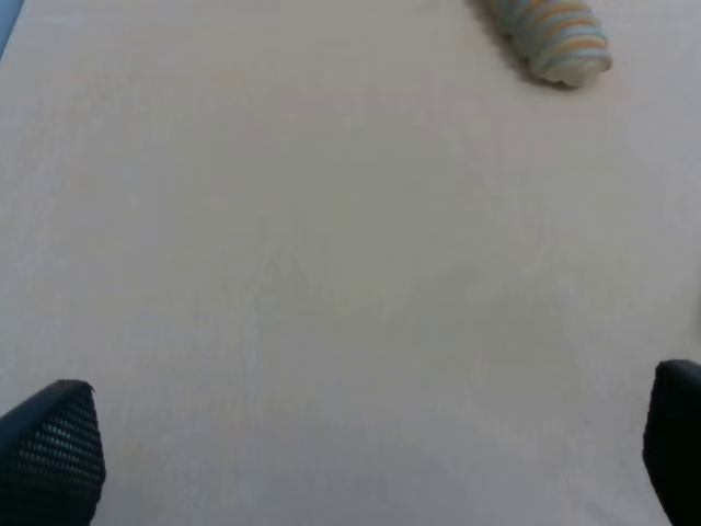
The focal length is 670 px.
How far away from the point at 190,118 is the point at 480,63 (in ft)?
0.748

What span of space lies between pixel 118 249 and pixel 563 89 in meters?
0.344

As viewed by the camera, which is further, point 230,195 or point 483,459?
point 230,195

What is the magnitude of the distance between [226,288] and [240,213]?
59 mm

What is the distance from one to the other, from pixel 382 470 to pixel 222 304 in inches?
5.42

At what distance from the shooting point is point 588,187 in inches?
18.15

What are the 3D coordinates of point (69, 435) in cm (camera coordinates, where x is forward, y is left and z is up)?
(10.8, 4.6, -2.7)

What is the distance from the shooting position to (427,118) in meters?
0.494

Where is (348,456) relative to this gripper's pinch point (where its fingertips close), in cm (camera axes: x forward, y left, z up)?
(23.7, 0.6, -7.5)

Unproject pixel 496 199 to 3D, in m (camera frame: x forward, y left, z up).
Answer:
(0.454, -0.097, 0.044)

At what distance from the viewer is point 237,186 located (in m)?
0.456

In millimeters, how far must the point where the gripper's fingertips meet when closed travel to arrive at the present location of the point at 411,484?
248

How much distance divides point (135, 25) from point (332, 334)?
0.322 metres

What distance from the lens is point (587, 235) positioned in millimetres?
440

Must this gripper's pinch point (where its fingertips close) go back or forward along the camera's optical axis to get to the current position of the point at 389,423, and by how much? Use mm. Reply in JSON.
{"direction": "forward", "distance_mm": 248}

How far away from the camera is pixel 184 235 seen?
0.433 metres

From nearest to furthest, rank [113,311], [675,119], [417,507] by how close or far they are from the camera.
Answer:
[417,507] < [113,311] < [675,119]

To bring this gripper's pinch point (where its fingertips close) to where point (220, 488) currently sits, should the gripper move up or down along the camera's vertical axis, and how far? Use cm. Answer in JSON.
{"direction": "down", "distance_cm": 8.8}

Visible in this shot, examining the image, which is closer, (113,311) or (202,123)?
(113,311)

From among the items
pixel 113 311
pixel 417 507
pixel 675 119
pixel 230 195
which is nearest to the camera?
pixel 417 507

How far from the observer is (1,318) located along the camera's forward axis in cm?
39.8

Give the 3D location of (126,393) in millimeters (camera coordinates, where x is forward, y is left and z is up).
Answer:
(374, 126, -72)

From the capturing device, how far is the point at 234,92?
1.658ft

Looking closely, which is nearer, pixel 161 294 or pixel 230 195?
pixel 161 294

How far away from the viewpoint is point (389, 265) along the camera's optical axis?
0.423m

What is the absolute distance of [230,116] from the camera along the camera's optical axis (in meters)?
0.491

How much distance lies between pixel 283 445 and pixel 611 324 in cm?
20.7
